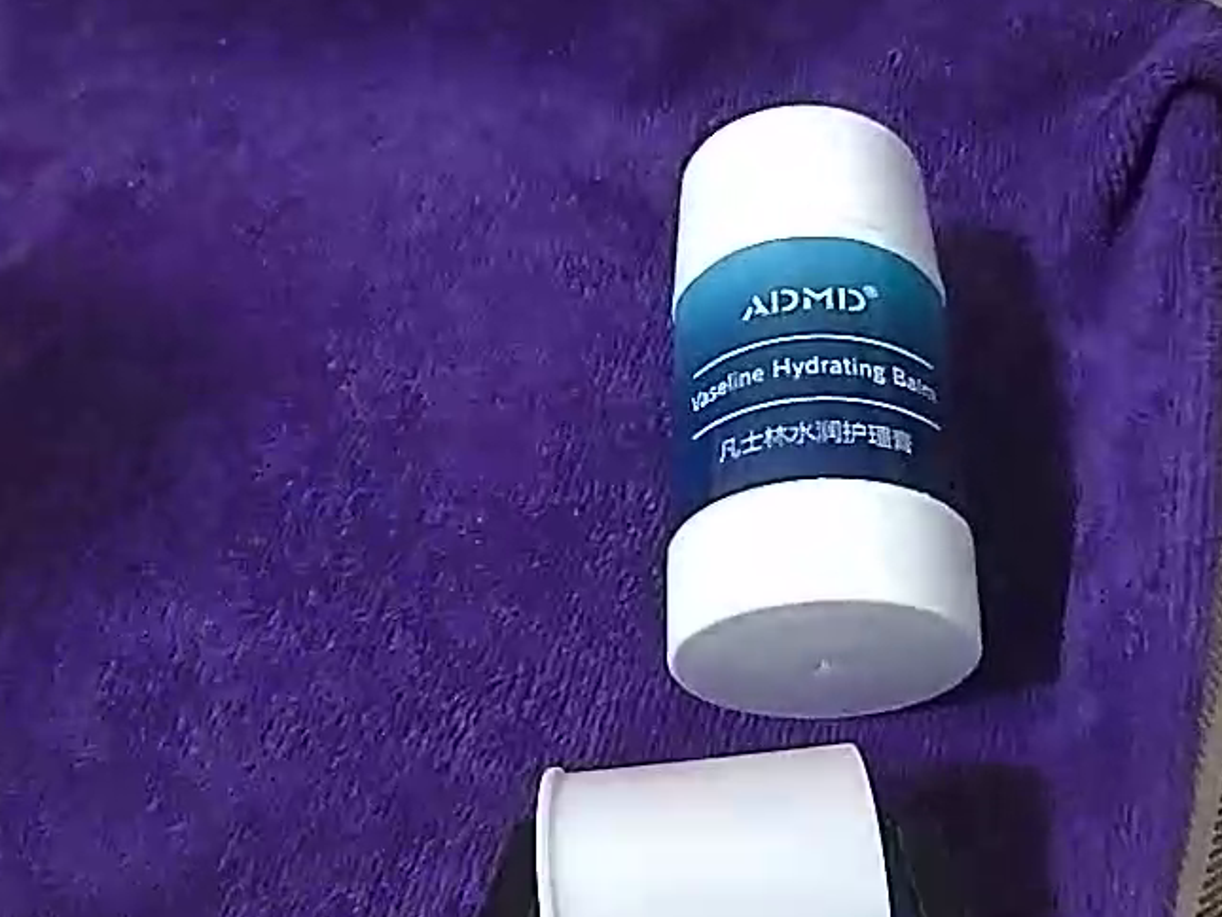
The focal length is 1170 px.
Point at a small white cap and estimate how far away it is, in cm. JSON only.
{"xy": [802, 165], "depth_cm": 14.5}
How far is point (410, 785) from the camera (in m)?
0.14
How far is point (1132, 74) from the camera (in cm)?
15.8
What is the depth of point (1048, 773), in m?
0.14
